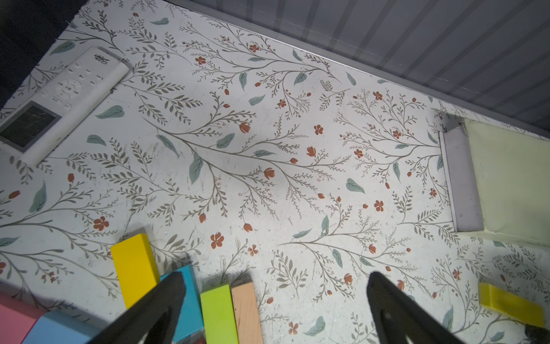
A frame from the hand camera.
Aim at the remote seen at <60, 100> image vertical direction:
Up
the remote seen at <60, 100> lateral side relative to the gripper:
Left
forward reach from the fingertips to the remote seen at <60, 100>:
17.8 centimeters
